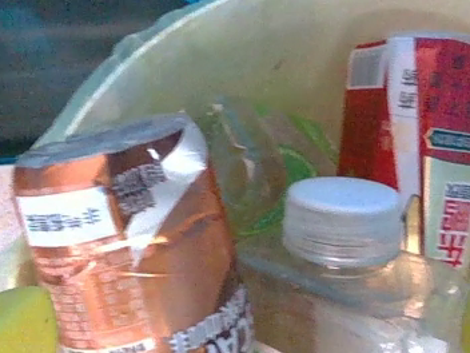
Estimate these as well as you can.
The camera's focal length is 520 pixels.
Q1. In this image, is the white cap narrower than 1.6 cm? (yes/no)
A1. No

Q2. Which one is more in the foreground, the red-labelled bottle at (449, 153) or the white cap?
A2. In the depth comparison of the red-labelled bottle at (449, 153) and the white cap, the closer one is the white cap.

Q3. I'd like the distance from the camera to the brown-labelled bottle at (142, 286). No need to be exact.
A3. The brown-labelled bottle at (142, 286) is at a depth of 14 cm.

